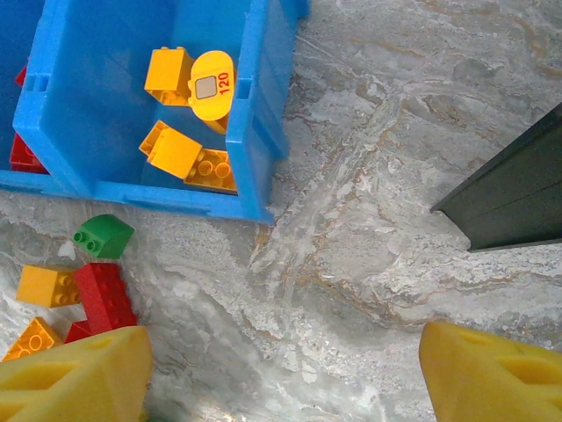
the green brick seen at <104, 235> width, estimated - 4.1 centimeters.
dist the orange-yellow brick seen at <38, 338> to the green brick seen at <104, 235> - 11.1 centimeters.
